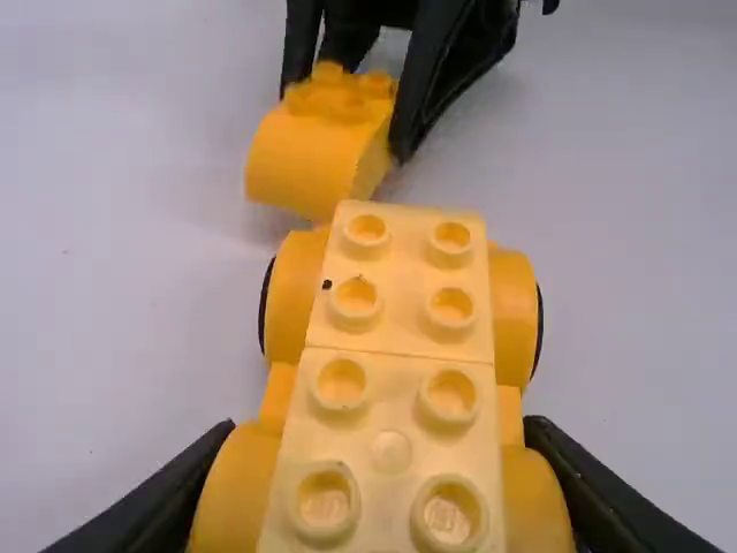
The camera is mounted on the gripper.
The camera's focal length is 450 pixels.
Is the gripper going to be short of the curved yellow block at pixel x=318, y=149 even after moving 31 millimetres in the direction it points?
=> yes
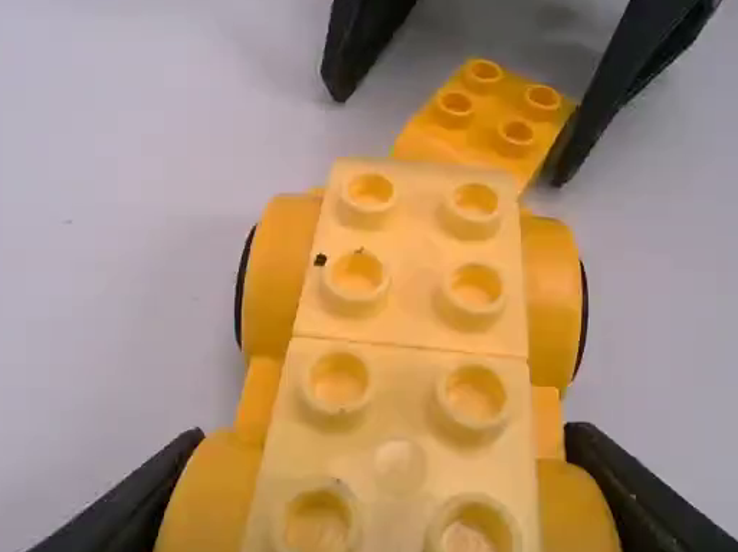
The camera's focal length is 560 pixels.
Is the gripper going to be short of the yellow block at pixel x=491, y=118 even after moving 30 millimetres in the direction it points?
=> yes
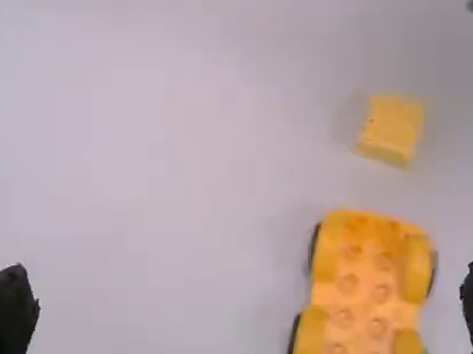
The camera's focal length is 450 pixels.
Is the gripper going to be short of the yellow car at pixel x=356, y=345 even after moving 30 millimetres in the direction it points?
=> yes
